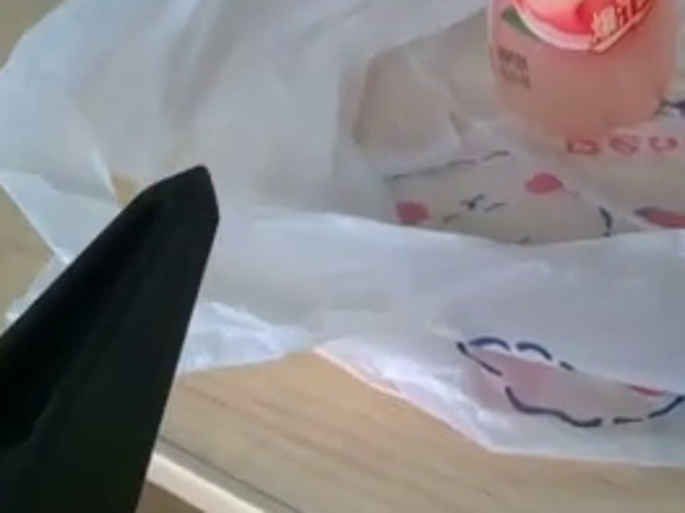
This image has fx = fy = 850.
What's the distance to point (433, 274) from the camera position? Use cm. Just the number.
19.8
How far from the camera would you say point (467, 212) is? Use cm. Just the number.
28.7
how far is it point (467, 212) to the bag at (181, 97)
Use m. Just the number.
0.098
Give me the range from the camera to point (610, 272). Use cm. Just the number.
19.0
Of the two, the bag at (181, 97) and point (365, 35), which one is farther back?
point (365, 35)
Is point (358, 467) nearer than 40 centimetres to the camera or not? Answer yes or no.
yes
